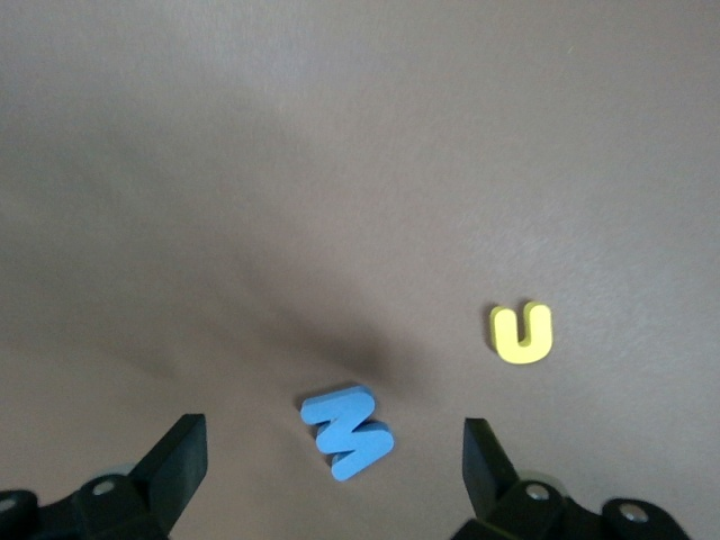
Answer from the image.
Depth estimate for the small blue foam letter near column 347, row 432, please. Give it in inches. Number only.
7.3
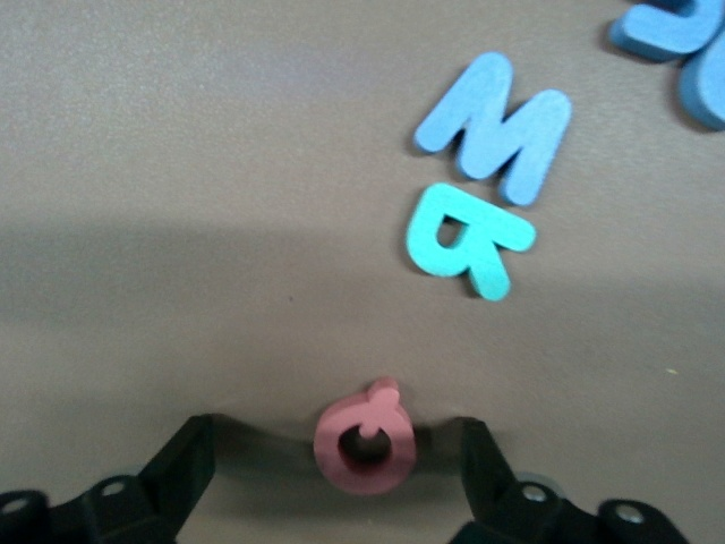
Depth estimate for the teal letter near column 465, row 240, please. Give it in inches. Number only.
4.9
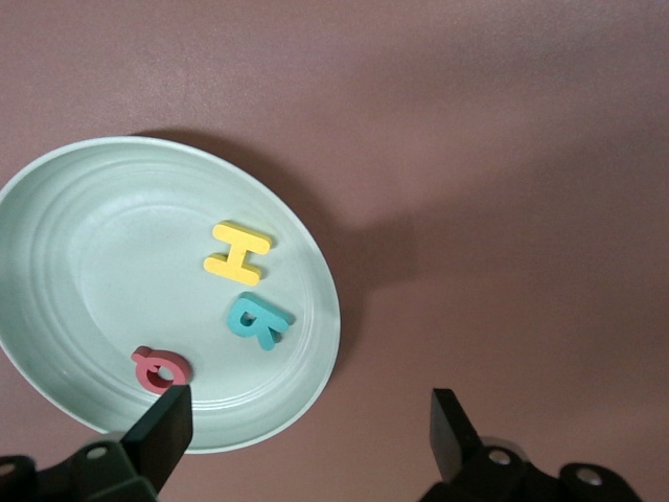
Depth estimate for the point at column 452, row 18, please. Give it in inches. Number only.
7.3
